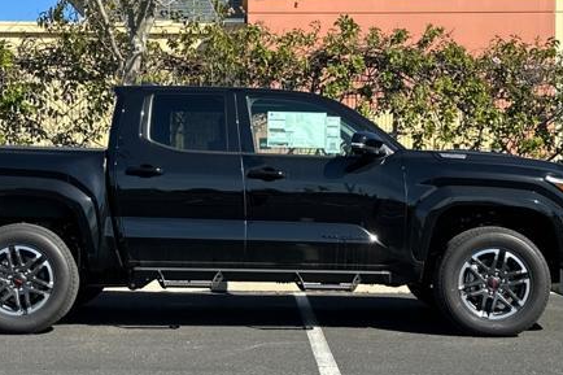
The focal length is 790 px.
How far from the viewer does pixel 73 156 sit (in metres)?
6.41

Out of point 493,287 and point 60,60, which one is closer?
point 493,287

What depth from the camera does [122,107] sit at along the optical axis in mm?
6611

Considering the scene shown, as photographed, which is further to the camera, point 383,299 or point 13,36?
point 13,36

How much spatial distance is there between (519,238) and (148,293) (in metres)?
4.28

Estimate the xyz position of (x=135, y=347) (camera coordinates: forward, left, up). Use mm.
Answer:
(6165, 1144, -1251)

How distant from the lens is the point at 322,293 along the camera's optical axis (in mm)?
9026

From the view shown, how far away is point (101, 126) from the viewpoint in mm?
10864

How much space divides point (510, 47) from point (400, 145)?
4.74 m

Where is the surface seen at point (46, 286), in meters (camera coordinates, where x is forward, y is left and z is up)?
(6.38, 1.92, -0.80)

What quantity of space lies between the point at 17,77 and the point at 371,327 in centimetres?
621

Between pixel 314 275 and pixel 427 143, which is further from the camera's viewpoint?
pixel 427 143

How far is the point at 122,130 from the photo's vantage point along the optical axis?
6.51 meters

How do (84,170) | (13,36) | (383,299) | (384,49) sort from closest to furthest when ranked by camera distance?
(84,170), (383,299), (384,49), (13,36)

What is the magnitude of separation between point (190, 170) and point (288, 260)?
108 cm

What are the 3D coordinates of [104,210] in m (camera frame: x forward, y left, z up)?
(6.36, 1.44, -0.19)

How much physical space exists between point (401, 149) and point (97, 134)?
5469mm

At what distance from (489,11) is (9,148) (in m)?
19.9

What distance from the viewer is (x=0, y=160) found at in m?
6.37

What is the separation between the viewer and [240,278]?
254 inches

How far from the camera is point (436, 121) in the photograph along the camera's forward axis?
418 inches

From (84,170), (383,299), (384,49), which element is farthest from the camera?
(384,49)

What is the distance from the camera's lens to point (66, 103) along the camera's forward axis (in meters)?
10.8
